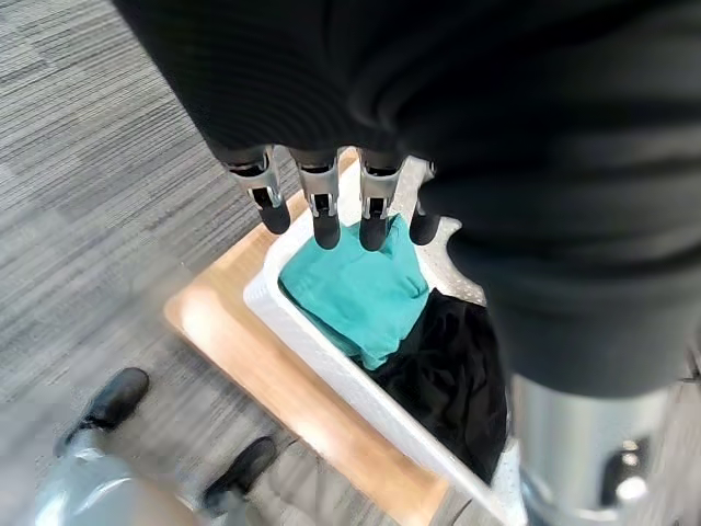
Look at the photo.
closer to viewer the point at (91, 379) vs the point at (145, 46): The point at (145, 46).
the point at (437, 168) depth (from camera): 6.5 cm.
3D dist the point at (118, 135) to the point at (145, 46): 75.8 cm.
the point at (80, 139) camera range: 62.2 cm.
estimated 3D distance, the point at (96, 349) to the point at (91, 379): 5.2 cm.
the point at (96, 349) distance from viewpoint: 60.1 cm.
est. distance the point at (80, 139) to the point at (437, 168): 79.8 cm.
